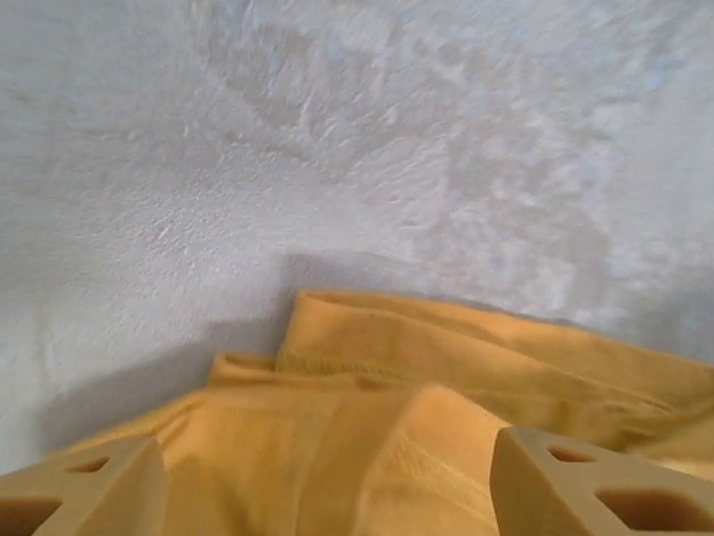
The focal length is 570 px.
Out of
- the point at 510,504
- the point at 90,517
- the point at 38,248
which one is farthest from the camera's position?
the point at 38,248

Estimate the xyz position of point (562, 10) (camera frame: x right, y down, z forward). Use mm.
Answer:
(67, -84, 185)

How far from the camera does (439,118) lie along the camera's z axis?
0.541ft

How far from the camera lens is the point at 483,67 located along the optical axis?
0.562ft

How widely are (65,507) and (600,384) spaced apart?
17.0 centimetres

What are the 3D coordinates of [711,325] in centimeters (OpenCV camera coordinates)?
(14.2, 2.3, 23.5)

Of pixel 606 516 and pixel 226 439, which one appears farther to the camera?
pixel 226 439

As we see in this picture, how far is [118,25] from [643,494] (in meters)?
0.132

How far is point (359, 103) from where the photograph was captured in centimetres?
15.2

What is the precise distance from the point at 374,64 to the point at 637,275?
127 millimetres

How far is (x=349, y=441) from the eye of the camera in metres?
0.136

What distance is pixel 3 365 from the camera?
116 millimetres

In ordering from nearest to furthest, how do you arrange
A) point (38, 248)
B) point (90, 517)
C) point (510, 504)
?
point (90, 517) → point (510, 504) → point (38, 248)

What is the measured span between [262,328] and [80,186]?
5.5cm

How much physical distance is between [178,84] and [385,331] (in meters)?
0.082

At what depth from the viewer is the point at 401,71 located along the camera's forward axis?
15.8 cm

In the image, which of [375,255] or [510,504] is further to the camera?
[375,255]

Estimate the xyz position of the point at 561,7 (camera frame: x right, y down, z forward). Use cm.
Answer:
(6.6, -8.5, 18.5)

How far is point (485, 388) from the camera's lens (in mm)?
171

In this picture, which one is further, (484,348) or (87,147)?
(484,348)

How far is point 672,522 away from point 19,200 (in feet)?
0.418

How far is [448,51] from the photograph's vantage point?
0.165 m

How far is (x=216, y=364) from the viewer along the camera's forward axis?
136 mm
